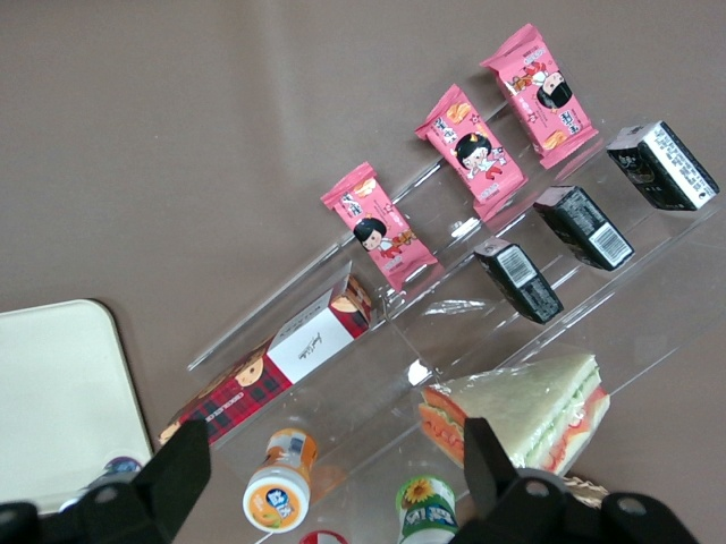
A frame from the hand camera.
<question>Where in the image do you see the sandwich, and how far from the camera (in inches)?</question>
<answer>522,410, 12 inches</answer>
